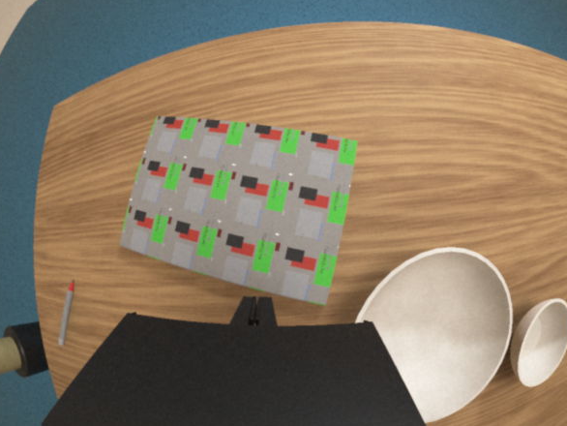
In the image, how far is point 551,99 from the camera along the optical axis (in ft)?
0.66

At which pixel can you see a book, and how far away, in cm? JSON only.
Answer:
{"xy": [243, 203], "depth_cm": 21.3}

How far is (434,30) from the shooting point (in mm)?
231

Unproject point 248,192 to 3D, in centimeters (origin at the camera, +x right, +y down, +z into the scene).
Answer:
(-2.9, -1.7, 21.4)

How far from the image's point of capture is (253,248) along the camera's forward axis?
0.21 meters

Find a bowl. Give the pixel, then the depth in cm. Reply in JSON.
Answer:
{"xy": [443, 326], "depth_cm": 18.4}

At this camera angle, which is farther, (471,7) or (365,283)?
(471,7)

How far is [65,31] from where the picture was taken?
1.39 m

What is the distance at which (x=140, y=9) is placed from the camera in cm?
123.3

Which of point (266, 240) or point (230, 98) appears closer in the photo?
point (266, 240)

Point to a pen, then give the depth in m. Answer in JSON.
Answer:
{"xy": [66, 314], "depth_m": 0.222}

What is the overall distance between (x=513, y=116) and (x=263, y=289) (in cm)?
33.1

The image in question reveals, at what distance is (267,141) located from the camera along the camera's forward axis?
0.22m

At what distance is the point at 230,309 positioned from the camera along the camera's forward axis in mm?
211

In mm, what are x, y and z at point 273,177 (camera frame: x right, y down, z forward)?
(-8, -29, 214)

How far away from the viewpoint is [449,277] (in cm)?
18.2

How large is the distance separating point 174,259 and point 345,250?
0.15m

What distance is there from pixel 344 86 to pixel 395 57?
0.07 m

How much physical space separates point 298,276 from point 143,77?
0.29 meters
